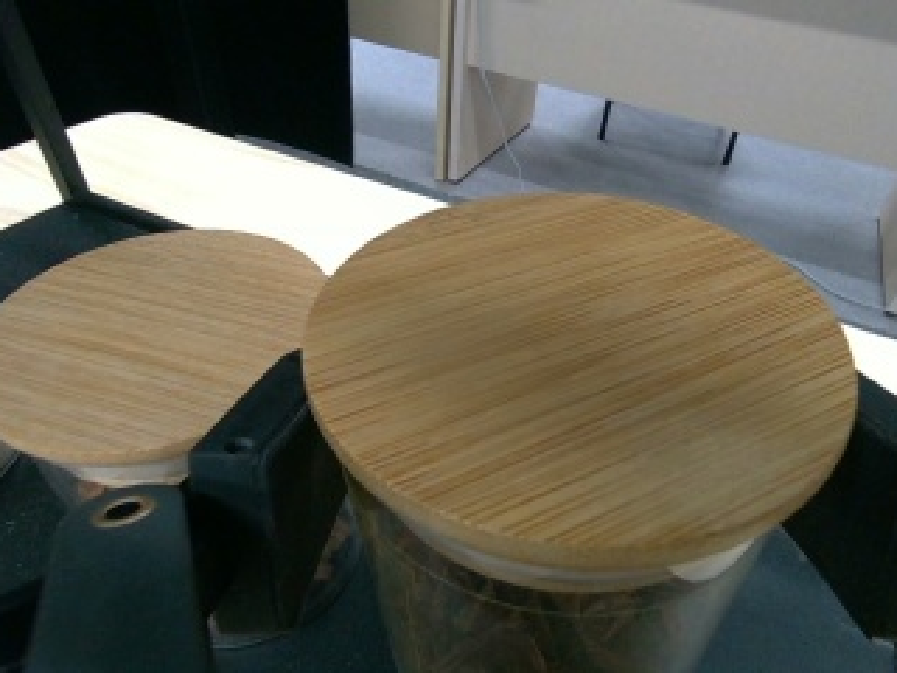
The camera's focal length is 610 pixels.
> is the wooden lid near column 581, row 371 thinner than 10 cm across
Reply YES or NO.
YES
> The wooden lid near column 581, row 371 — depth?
The camera is 6.1 cm from the wooden lid near column 581, row 371.
